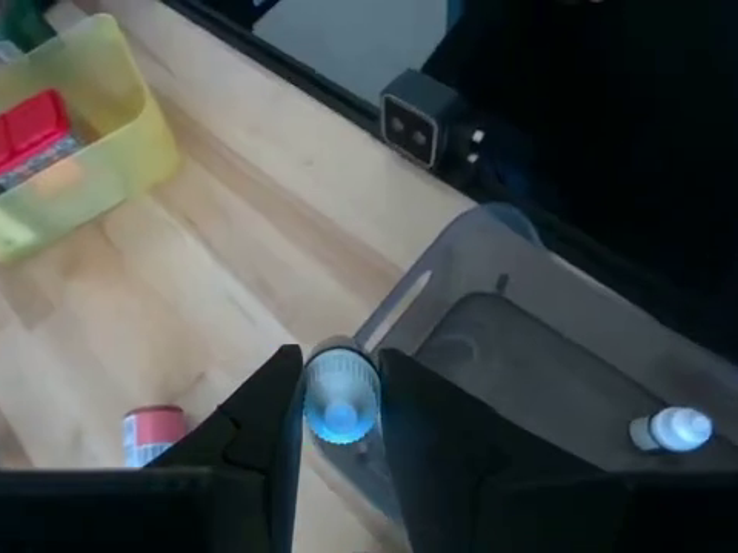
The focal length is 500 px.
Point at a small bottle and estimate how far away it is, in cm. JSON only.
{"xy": [675, 430], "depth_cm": 20.7}
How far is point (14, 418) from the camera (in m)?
0.339
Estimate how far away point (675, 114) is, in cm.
31.8
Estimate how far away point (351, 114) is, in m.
0.367
